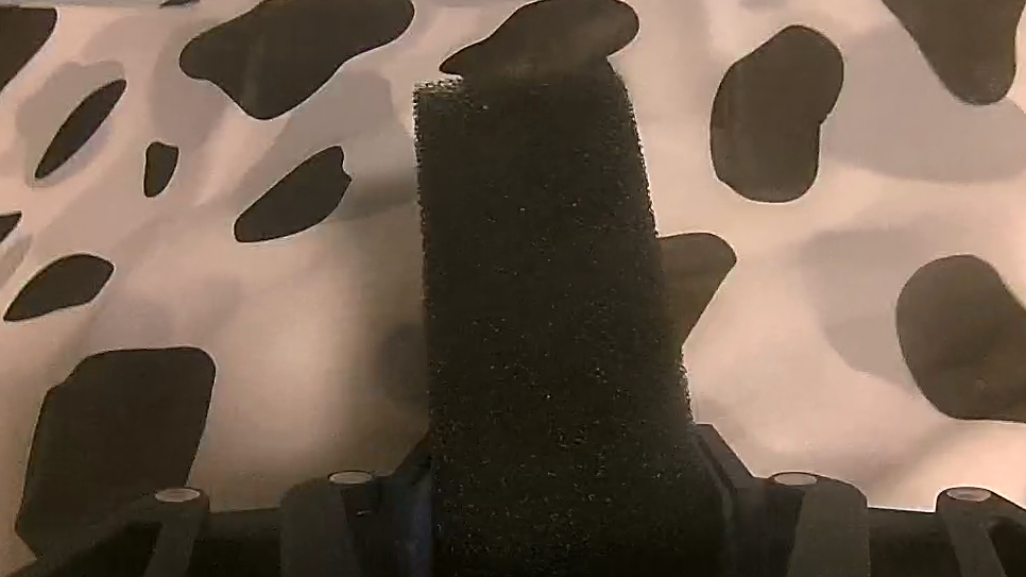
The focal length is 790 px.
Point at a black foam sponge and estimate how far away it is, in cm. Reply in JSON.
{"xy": [579, 509], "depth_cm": 11.1}
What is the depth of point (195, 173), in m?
0.262
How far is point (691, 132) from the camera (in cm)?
23.9
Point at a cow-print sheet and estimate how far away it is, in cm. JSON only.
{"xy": [53, 265], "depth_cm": 24.4}
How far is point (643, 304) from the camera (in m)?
0.127
